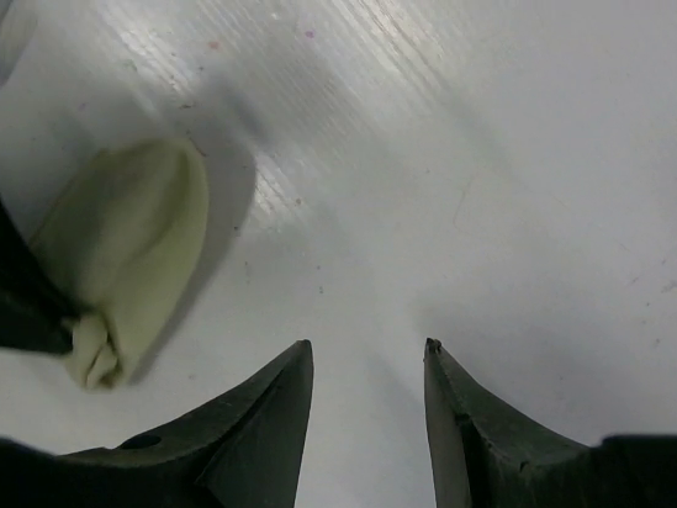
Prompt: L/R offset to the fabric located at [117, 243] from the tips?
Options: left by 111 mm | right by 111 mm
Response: left by 111 mm

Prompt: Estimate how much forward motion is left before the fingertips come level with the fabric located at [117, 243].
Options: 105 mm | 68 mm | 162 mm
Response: 68 mm

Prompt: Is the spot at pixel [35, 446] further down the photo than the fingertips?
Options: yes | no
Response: yes

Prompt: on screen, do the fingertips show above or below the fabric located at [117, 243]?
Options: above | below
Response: below

